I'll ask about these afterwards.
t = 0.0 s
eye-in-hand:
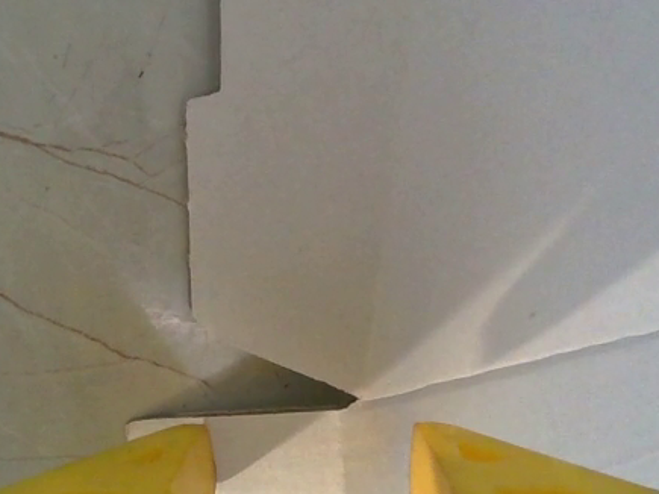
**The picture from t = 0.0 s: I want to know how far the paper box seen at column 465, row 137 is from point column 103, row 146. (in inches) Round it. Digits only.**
2

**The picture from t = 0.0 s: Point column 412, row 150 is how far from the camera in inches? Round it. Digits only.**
3

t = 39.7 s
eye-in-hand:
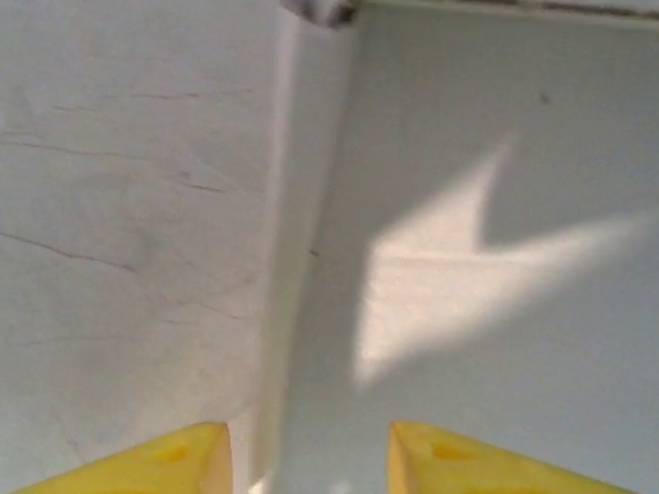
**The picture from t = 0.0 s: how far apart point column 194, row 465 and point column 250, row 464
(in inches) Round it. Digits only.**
1

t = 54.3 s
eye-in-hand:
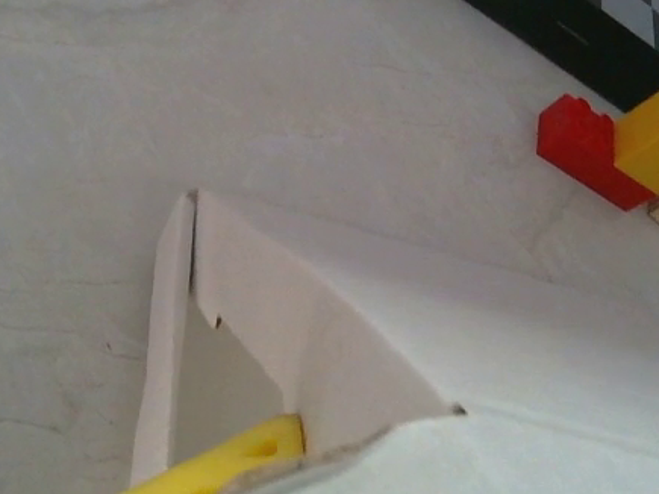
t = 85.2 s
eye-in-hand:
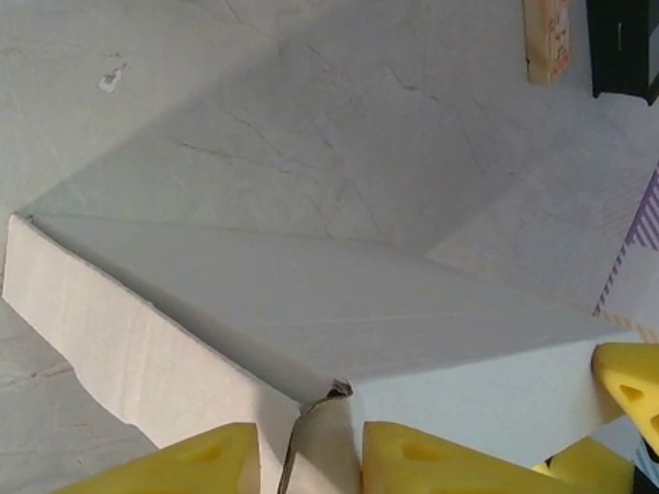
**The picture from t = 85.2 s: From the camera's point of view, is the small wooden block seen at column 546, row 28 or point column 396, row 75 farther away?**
small wooden block seen at column 546, row 28

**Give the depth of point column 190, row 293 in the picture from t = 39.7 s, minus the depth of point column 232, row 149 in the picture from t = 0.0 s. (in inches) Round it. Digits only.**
3

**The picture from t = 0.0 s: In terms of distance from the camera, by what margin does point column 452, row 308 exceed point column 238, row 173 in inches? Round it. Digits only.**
1

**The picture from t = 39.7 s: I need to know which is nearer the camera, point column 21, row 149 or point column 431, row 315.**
point column 21, row 149

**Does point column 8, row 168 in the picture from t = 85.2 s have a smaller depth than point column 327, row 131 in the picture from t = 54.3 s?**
Yes

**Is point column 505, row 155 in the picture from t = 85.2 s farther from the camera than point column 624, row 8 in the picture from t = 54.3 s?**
Yes

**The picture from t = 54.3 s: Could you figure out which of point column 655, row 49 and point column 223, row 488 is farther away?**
point column 655, row 49

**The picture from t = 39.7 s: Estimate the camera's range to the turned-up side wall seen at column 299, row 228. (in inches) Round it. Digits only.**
6

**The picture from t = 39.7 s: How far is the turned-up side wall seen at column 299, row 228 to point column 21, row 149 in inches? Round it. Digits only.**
3

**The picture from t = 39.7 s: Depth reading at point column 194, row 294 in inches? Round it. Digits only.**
6

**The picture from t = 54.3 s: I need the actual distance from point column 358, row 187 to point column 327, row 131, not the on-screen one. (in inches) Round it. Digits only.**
1

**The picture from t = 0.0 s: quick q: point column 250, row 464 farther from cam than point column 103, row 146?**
Yes

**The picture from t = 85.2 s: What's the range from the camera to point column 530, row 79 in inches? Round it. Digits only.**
15

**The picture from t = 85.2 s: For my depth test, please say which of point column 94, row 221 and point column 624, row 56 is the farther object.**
point column 624, row 56

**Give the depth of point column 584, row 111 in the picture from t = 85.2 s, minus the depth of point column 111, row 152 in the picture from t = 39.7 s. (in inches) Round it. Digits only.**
13

